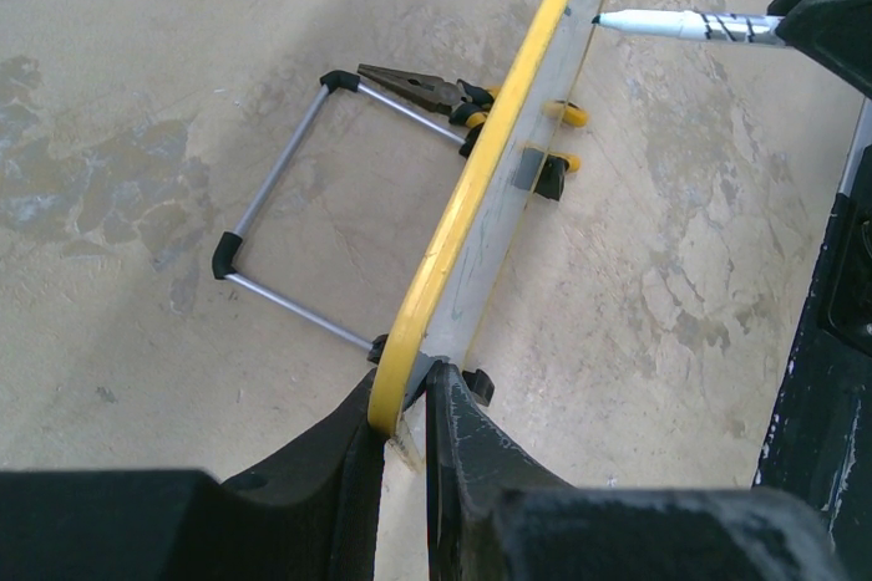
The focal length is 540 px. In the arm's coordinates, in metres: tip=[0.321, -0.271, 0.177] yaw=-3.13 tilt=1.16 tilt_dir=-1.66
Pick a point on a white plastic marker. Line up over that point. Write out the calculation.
White plastic marker: at (670, 24)
Spot straight below the gripper: (414, 374)
Offset right in the picture ≈ 0.087 m
Offset up in the picture ≈ 0.126 m
Picture right, in the arm's axes = (cos(yaw), sin(yaw)) = (cos(-3.13), sin(-3.13)) = (-1.000, -0.012)
Picture up, in the arm's axes = (-sin(yaw), cos(yaw)) = (0.012, -1.000)
Move = offset right * picture right + offset up * picture up = 0.087 * (-1.000, -0.012) + 0.126 * (0.012, -1.000) = (-0.085, -0.127) m
Target = tip + move = (0.321, -0.271) + (-0.085, -0.127) = (0.236, -0.398) m
Length of the move = sqrt((-0.085)^2 + (-0.127)^2) = 0.153 m
Lined up already (within 0.02 m)? 0.153 >= 0.02, so no
